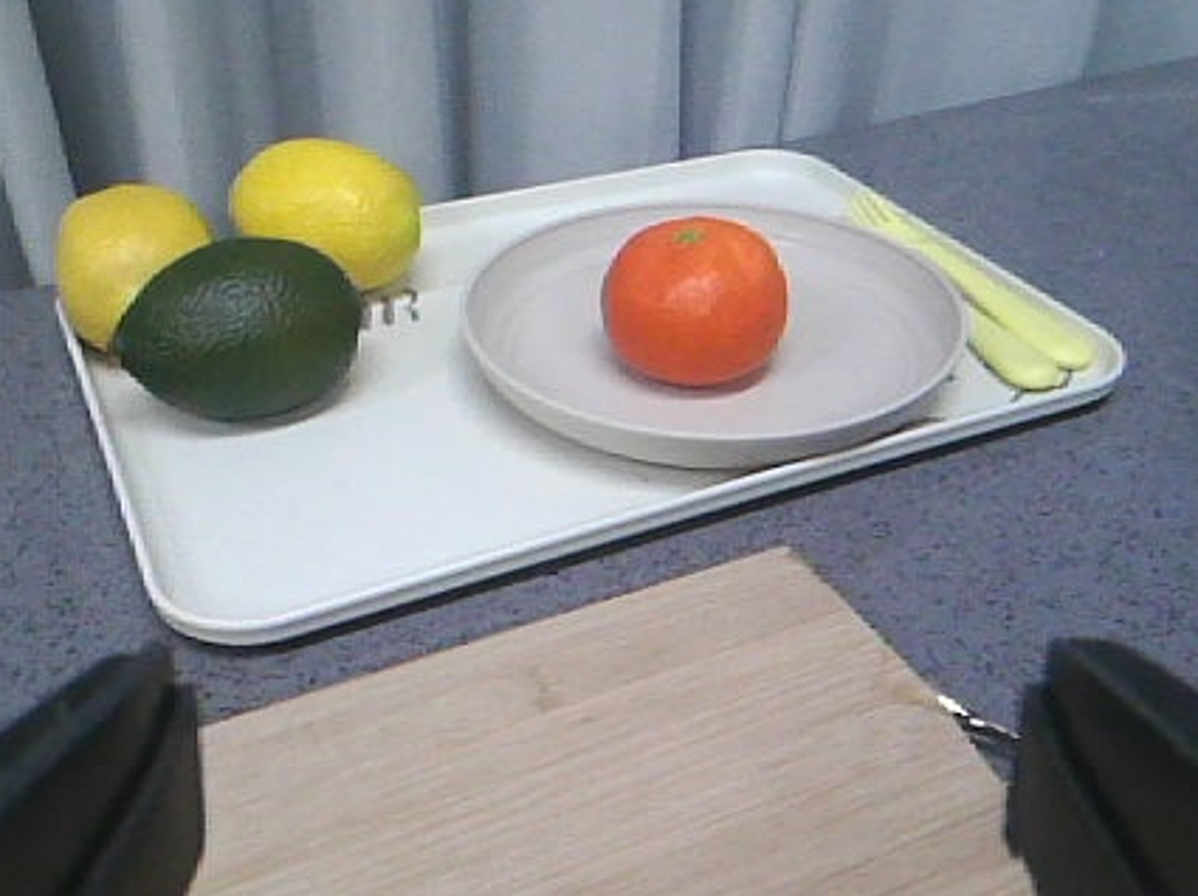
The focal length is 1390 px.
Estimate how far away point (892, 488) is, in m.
0.491
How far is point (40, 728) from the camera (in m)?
0.099
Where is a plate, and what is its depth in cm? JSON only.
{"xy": [875, 333], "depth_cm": 57.6}
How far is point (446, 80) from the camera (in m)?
0.685
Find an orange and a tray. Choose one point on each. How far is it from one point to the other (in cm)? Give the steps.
Orange: pixel (694, 288), depth ~ 50.1 cm
Tray: pixel (274, 531), depth ~ 45.5 cm
Offset in the image plane ~ 16.3 cm
Depth offset = 50.1 - 45.5 = 4.6 cm
Straight-line distance = sqrt(offset in the image plane**2 + depth offset**2) = sqrt(16.3**2 + 4.6**2) = 16.9 cm
